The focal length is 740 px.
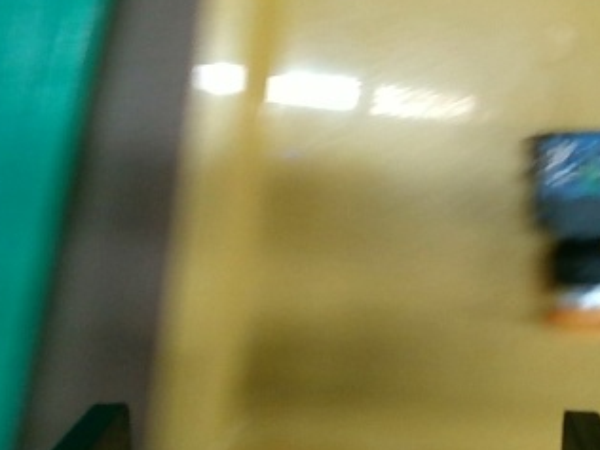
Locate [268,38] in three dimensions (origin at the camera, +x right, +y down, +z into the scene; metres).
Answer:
(-0.011, -0.070, 0.274)

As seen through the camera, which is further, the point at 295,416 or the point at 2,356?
the point at 295,416

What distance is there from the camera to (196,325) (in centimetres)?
27.0

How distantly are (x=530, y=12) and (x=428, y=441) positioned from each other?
17.9 cm

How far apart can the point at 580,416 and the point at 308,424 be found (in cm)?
17.3

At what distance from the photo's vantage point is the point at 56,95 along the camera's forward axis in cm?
27.1

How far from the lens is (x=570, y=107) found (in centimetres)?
28.5

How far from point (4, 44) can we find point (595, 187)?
226 mm

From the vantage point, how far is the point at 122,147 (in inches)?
11.29

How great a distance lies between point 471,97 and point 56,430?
0.205m

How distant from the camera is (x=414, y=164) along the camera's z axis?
0.945ft

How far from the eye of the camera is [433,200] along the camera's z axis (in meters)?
0.290

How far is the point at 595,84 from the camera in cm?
28.5

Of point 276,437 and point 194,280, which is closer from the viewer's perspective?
point 194,280

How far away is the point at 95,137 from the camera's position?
0.286 meters

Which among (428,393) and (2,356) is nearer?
(2,356)

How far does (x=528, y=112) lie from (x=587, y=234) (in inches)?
2.15

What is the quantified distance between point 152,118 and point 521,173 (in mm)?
146

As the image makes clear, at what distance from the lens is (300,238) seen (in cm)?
29.1

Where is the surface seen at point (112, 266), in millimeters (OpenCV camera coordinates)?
(-70, 15, 292)

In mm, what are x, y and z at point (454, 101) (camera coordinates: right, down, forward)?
(62, -49, 285)
